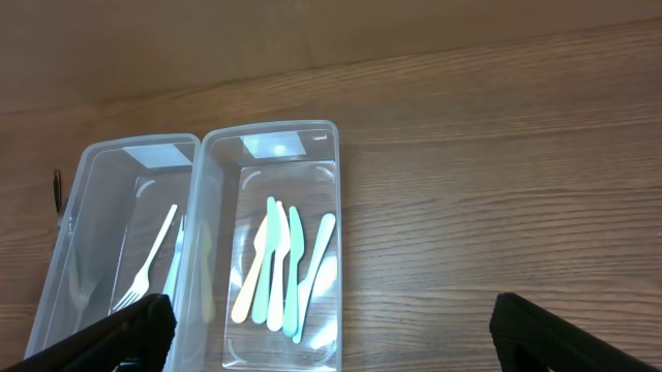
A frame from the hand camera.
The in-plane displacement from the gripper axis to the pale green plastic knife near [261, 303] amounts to 92 millimetres left and 262 millimetres down.
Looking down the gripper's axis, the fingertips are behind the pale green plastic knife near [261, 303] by 272 millimetres.
